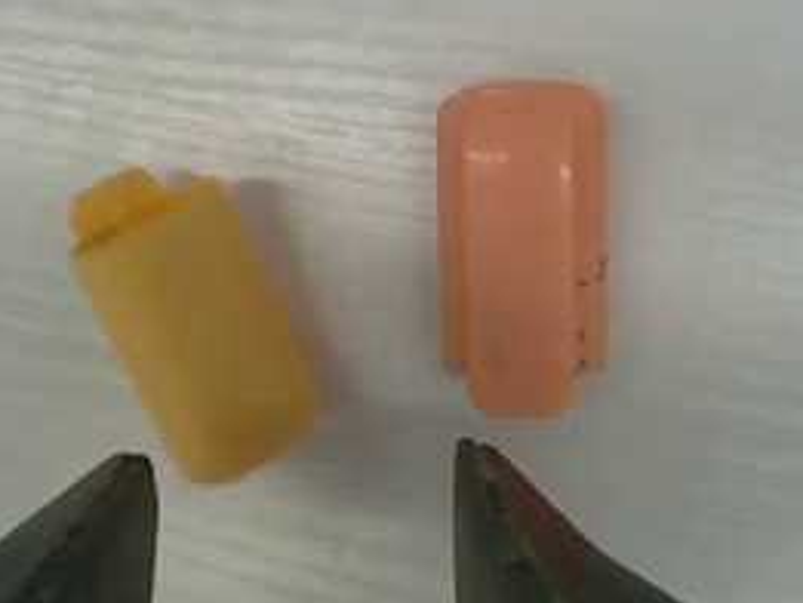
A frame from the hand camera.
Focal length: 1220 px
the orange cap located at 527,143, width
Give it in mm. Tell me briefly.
23 mm or so.
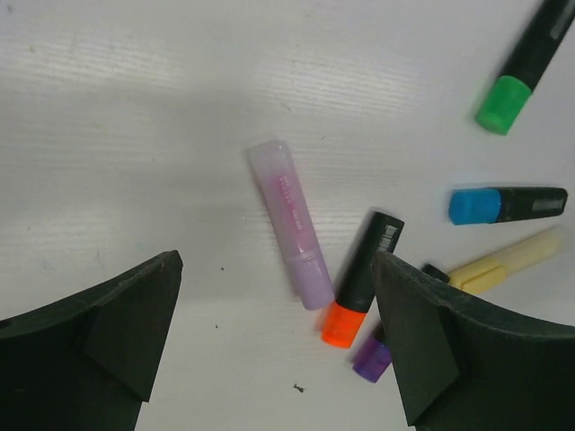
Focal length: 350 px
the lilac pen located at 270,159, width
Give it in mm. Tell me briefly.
25 mm or so.
